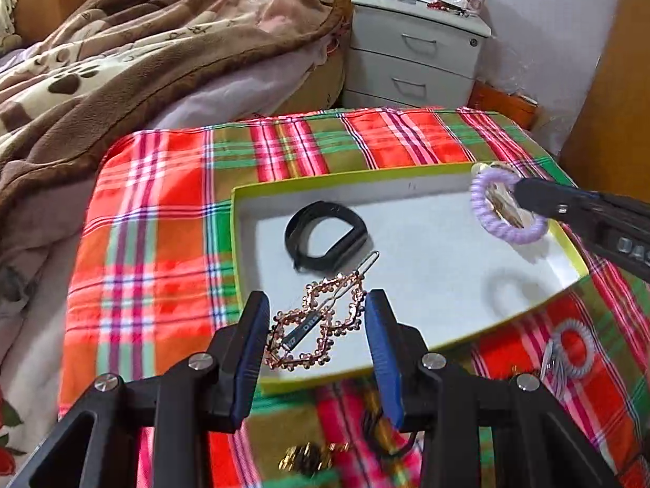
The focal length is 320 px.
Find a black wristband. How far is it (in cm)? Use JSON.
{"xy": [327, 263], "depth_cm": 21.8}
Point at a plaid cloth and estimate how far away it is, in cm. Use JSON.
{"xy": [152, 290], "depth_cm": 20.7}
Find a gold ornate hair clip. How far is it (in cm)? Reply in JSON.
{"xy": [318, 311], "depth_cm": 12.6}
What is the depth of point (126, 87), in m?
0.40
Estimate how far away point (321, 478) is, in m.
0.14
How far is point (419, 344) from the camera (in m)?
0.09
